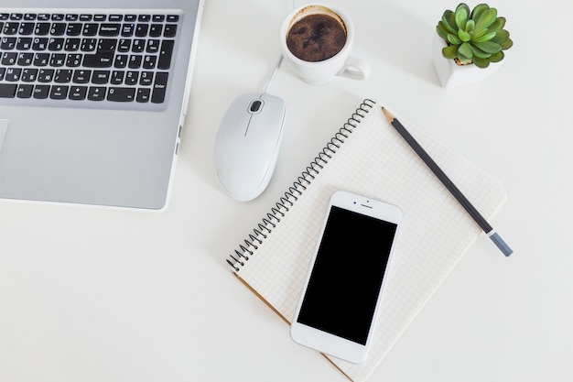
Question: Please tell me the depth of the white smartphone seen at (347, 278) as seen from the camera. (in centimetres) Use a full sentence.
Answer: Relative to the camera, the white smartphone seen at (347, 278) sits at a depth of 56.0 centimetres.

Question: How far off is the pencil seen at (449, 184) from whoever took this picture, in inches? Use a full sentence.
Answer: The pencil seen at (449, 184) lies at roughly 22.5 inches from the camera.

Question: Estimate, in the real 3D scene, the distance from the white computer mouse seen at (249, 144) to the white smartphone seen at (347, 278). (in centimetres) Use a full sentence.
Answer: The vector from the white computer mouse seen at (249, 144) to the white smartphone seen at (347, 278) has a length of 15.8 centimetres.

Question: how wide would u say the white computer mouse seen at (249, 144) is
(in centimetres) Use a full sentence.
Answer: The white computer mouse seen at (249, 144) is approximately 6.1 centimetres in width.

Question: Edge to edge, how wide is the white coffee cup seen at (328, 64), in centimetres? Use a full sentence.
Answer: In reality, the white coffee cup seen at (328, 64) is 7.2 centimetres wide.

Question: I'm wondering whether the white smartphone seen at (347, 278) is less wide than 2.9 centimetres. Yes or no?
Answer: no

